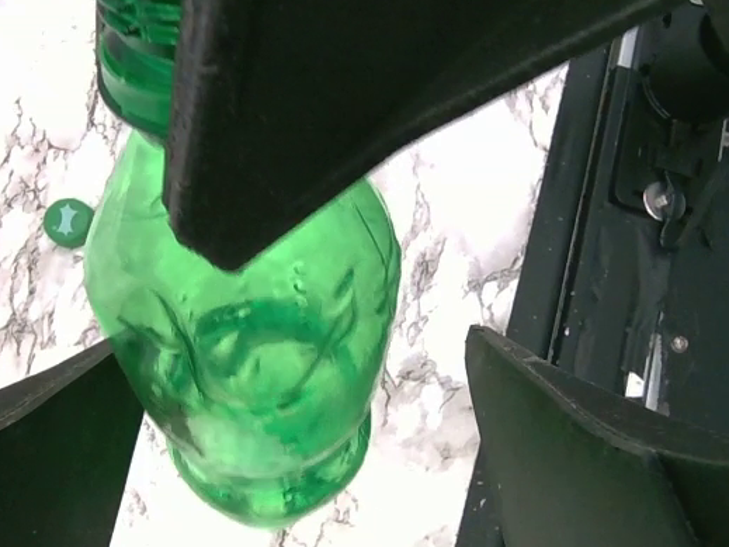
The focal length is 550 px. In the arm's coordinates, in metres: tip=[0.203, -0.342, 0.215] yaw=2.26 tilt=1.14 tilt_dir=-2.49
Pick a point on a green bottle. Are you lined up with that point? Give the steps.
Green bottle: at (245, 404)
Spot straight below the gripper: (308, 339)
Error right in the picture ≈ -0.013 m
Error up in the picture ≈ -0.018 m
Picture right, in the arm's axes = (cos(yaw), sin(yaw)) = (cos(2.26), sin(2.26)) = (-0.636, 0.772)
Picture up, in the arm's axes = (-sin(yaw), cos(yaw)) = (-0.772, -0.636)
Move = error right × picture right + error up × picture up = -0.013 × (-0.636, 0.772) + (-0.018) × (-0.772, -0.636) = (0.022, 0.001) m
New position = tip + move = (0.203, -0.342) + (0.022, 0.001) = (0.225, -0.341) m
Distance to move = √(0.022² + 0.001²) = 0.022 m
Lined up (within 0.02 m)? 0.022 ≥ 0.02, so no
